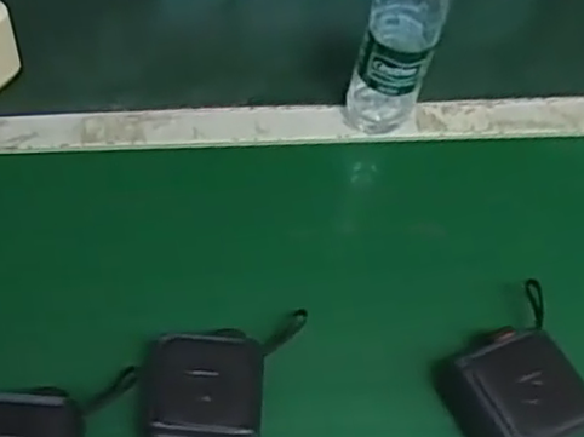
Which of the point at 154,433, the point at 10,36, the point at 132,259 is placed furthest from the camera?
the point at 132,259

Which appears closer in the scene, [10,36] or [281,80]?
[10,36]

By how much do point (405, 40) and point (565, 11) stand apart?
282mm

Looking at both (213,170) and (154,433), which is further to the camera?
(213,170)

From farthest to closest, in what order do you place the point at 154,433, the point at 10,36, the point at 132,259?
the point at 132,259 → the point at 10,36 → the point at 154,433

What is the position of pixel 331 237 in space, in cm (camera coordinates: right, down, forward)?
(4.3, 2.3, 91.6)

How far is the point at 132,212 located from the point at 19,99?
16.2 cm

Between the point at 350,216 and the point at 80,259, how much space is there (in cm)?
30.8

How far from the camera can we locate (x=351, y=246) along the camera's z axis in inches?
36.15

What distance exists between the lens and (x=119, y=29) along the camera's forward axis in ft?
2.830

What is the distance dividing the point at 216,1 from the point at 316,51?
0.126 m

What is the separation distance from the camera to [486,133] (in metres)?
0.833

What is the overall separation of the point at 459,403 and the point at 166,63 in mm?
467

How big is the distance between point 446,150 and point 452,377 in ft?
1.087

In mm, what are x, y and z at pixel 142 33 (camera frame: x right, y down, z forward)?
(-163, -200, 871)

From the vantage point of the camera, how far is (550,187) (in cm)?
93.3

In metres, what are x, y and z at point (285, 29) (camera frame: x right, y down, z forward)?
(-0.010, -0.205, 0.904)

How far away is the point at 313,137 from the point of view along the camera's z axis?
2.647ft

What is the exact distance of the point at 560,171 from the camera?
0.930 m

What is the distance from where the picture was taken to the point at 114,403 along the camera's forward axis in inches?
24.93

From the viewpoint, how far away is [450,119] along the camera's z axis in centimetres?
83.5

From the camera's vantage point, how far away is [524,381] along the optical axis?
62.6 cm

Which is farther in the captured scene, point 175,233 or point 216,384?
point 175,233
